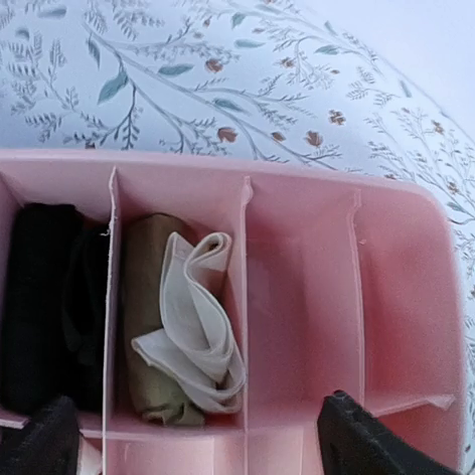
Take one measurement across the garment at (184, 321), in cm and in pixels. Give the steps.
Actual span ≈ 8.1 cm
Opposite edges: (175, 232), (193, 401)
Apparent span = √((193 - 175)² + (401 - 232)²) = 170 px
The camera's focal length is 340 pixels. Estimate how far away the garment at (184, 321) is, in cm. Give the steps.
Depth = focal length · actual span / apparent span = 340 · 8.1 / 170 = 16.2 cm
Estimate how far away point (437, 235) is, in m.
0.16
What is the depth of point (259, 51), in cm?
28.5
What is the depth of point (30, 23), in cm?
26.4
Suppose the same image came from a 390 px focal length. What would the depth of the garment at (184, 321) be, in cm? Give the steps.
Depth = focal length · actual span / apparent span = 390 · 8.1 / 170 = 18.6 cm
